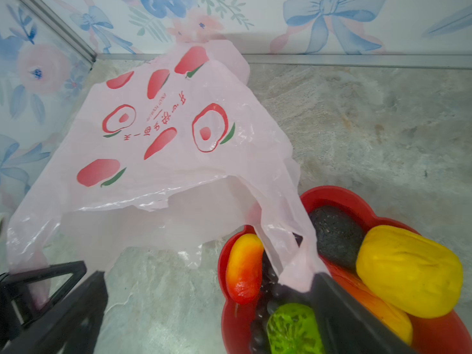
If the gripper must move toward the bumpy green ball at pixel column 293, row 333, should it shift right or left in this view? right
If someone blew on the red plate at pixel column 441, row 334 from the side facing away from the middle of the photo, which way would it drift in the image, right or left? left
